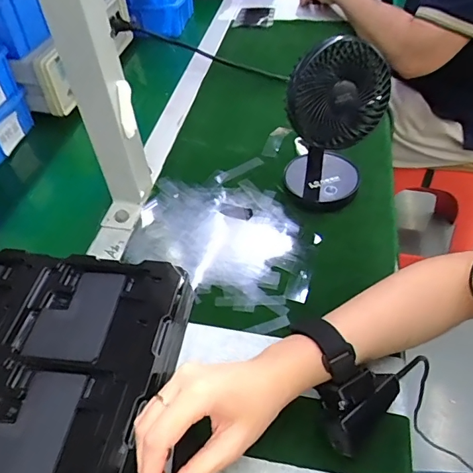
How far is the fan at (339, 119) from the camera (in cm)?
48.7
